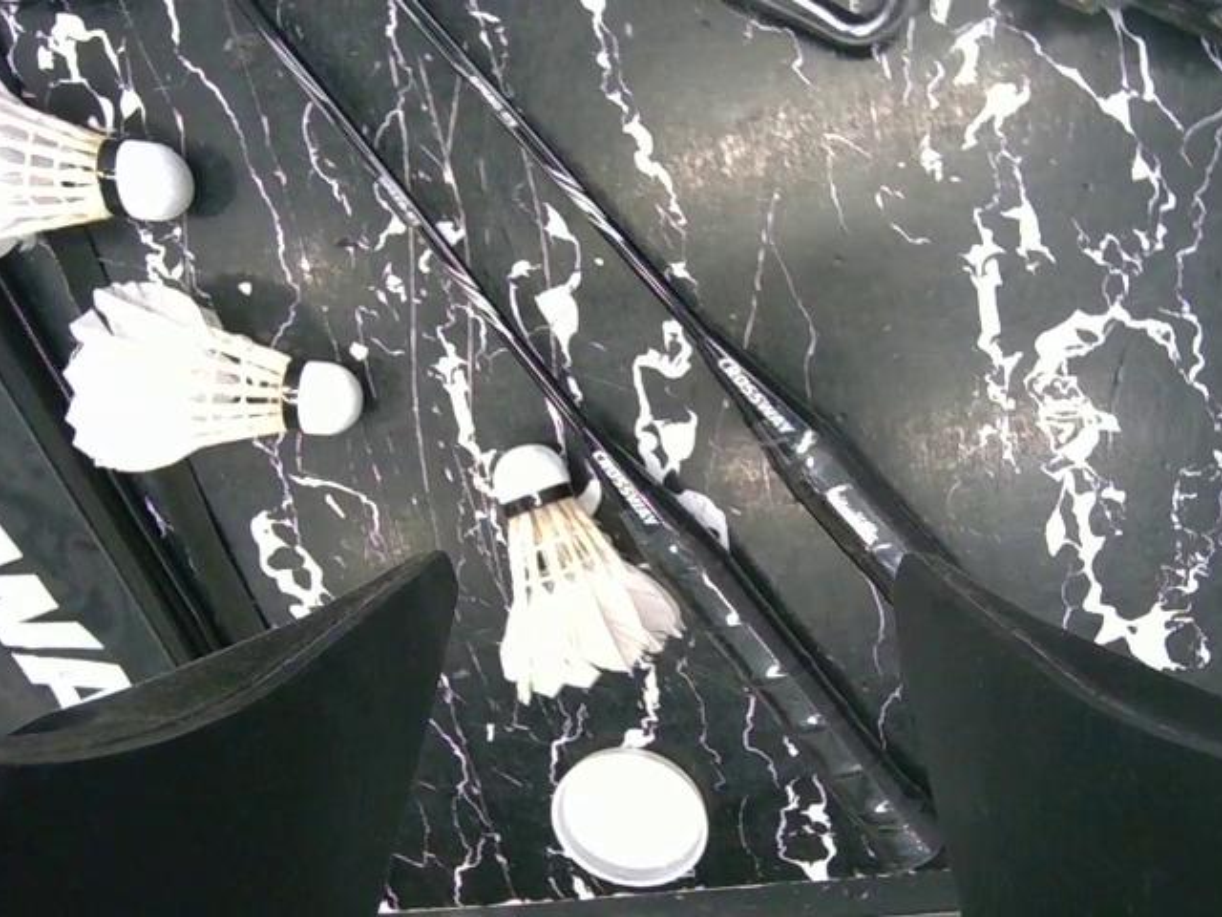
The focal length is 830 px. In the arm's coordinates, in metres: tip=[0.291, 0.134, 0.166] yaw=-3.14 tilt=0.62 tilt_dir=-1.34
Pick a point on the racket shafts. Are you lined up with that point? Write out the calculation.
Racket shafts: at (749, 392)
Going straight down, the gripper lands at: (739, 425)
Gap right in the image: about 0.004 m
Gap up in the image: about 0.011 m
Image right, in the arm's axes = (cos(yaw), sin(yaw)) = (cos(-3.14), sin(-3.14)) = (-1.000, -0.002)
Image up, in the arm's axes = (-sin(yaw), cos(yaw)) = (0.002, -1.000)
Move = gap right * image right + gap up * image up = 0.004 * (-1.000, -0.002) + 0.011 * (0.002, -1.000) = (-0.004, -0.011) m
Goal = tip + move = (0.291, 0.134) + (-0.004, -0.011) = (0.287, 0.123) m
Length of the move = sqrt((-0.004)^2 + (-0.011)^2) = 0.012 m
Lined up (within 0.02 m)? 0.012 < 0.02, so yes
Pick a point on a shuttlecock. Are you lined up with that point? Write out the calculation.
Shuttlecock: at (568, 583)
Going straight down, the gripper lands at: (739, 425)
Gap right in the image: about -0.054 m
Gap up in the image: about -0.053 m
Image right, in the arm's axes = (cos(yaw), sin(yaw)) = (cos(-3.14), sin(-3.14)) = (-1.000, -0.002)
Image up, in the arm's axes = (-sin(yaw), cos(yaw)) = (0.002, -1.000)
Move = gap right * image right + gap up * image up = -0.054 * (-1.000, -0.002) + (-0.053) * (0.002, -1.000) = (0.054, 0.053) m
Goal = tip + move = (0.291, 0.134) + (0.054, 0.053) = (0.345, 0.187) m
Length of the move = sqrt(0.054^2 + 0.053^2) = 0.076 m
Lined up (within 0.02 m)? 0.076 >= 0.02, so no
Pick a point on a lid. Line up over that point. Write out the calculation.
Lid: at (629, 816)
Going straight down, the gripper lands at: (739, 425)
Gap right in the image: about -0.045 m
Gap up in the image: about -0.177 m
Image right, in the arm's axes = (cos(yaw), sin(yaw)) = (cos(-3.14), sin(-3.14)) = (-1.000, -0.002)
Image up, in the arm's axes = (-sin(yaw), cos(yaw)) = (0.002, -1.000)
Move = gap right * image right + gap up * image up = -0.045 * (-1.000, -0.002) + (-0.177) * (0.002, -1.000) = (0.045, 0.177) m
Goal = tip + move = (0.291, 0.134) + (0.045, 0.177) = (0.336, 0.311) m
Length of the move = sqrt(0.045^2 + 0.177^2) = 0.183 m
Lined up to begin with (within 0.02 m)? 0.183 >= 0.02, so no
